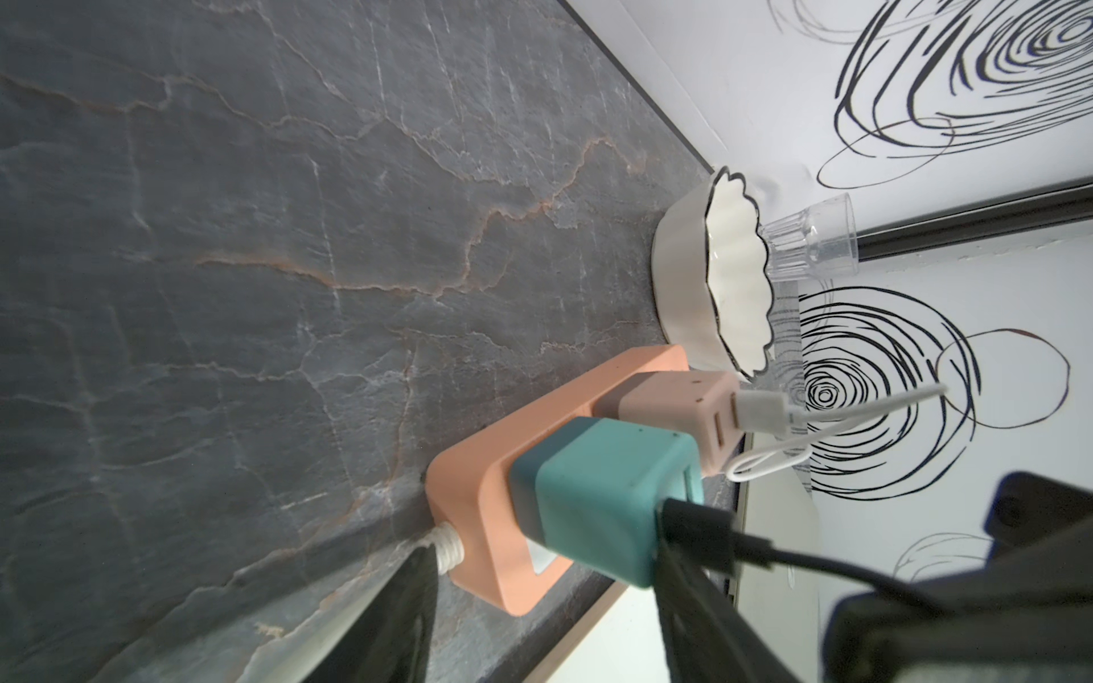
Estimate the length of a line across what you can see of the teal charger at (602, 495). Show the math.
Real span ≈ 4.1 cm
Opposite edges: (574, 560), (633, 424)
Span in the image = sqrt((633 - 574)^2 + (560 - 424)^2) = 148 px
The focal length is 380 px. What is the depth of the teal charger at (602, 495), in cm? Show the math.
Depth = focal length * real span / span in the image = 380 * 4.1 / 148 = 10.5 cm
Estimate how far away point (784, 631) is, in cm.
38.2
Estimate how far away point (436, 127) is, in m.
0.149
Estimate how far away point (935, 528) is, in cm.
52.9
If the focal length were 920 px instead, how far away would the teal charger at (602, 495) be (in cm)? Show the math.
Depth = focal length * real span / span in the image = 920 * 4.1 / 148 = 25.5 cm
